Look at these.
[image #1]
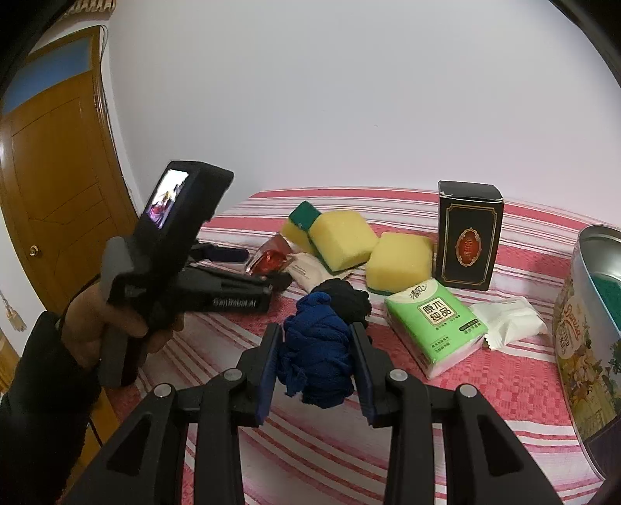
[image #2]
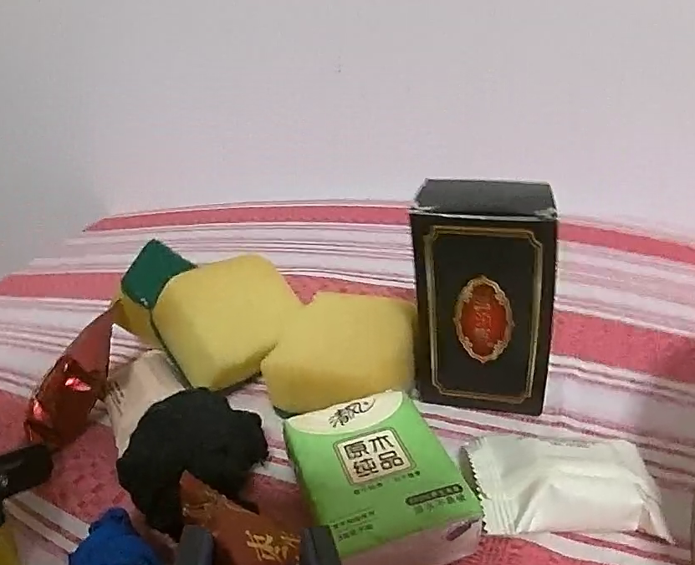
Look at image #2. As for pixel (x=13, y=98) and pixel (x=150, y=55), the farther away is pixel (x=13, y=98).
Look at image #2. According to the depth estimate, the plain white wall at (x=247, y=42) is 50 centimetres from the camera.
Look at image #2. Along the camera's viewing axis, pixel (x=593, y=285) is 33 centimetres out.
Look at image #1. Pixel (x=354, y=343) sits 10 centimetres from the camera.
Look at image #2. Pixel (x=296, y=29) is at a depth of 48 centimetres.
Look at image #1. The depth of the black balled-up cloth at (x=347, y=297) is 18 centimetres.
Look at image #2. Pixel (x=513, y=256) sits 19 centimetres from the camera.
